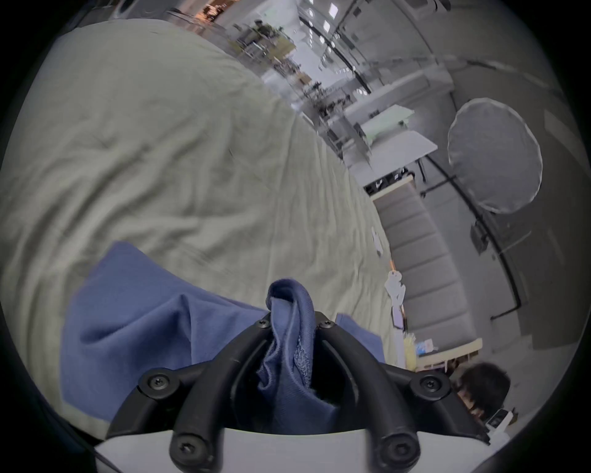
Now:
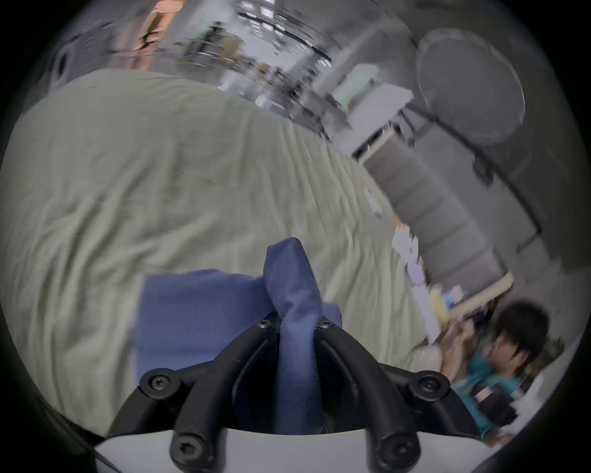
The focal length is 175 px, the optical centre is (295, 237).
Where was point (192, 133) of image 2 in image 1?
[246, 120]
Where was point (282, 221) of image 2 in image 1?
[311, 240]
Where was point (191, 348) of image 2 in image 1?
hidden
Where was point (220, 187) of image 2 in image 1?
[265, 187]
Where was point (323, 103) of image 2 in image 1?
[350, 130]
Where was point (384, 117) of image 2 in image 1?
[402, 161]
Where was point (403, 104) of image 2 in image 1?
[423, 154]
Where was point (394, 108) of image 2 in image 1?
[414, 156]
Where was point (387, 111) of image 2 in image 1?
[407, 157]
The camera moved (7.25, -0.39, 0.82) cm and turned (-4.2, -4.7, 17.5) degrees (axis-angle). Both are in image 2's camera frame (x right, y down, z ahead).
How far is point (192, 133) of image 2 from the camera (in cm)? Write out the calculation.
Same point in image 1: (246, 120)
Lens distortion: too large to triangulate
Estimated depth ≈ 30.1 cm
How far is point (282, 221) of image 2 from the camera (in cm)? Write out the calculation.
Same point in image 1: (311, 240)
Lens distortion: small
Corrected for the turn = (311, 240) rotated by (4.2, 4.7, -17.5) degrees = (324, 220)
Shift in x = 324 − 282 = 42 px
Pixels from centre = 324 − 295 = 29 px
Depth = (focal length × move right − pixels from centre × move ahead) / shift = (175 × 7.25 − 29 × 0.82) / 42 = (1268.75 − 23.78) / 42 = 1244.97 / 42 = 29.6 cm
